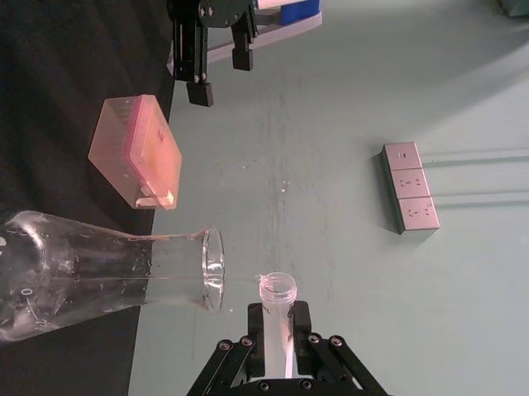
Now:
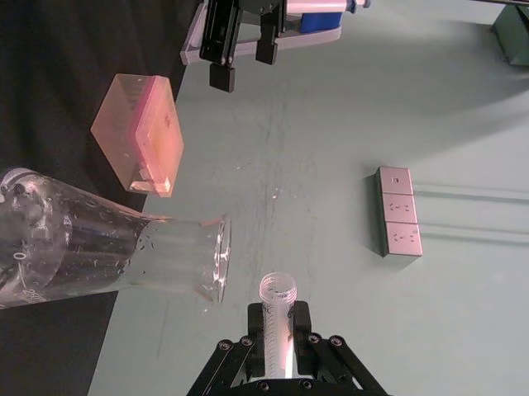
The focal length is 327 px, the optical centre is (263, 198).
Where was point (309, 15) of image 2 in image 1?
[287, 6]
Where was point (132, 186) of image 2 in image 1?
[138, 204]
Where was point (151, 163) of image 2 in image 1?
[150, 180]
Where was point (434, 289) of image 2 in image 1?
[456, 260]
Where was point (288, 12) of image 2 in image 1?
[265, 9]
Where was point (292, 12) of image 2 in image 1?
[269, 7]
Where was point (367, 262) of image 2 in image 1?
[384, 242]
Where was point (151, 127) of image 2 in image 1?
[144, 146]
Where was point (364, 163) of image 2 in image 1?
[369, 143]
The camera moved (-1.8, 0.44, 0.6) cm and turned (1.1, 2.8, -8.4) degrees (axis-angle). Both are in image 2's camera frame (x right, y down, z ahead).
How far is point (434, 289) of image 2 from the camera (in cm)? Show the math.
Same point in image 1: (456, 260)
Lens distortion: small
Corrected for the turn = (456, 260) rotated by (-1.1, -2.8, 8.4) degrees = (425, 291)
Disparity in x = 425 - 434 = -9 px, too small to triangulate
Depth by eye ≈ 76.9 cm
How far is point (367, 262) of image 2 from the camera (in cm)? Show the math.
Same point in image 1: (384, 242)
Lens distortion: small
Corrected for the turn = (384, 242) rotated by (-1.1, -2.8, 8.4) degrees = (359, 263)
Disparity in x = 359 - 367 = -8 px, too small to triangulate
Depth by eye ≈ 79.3 cm
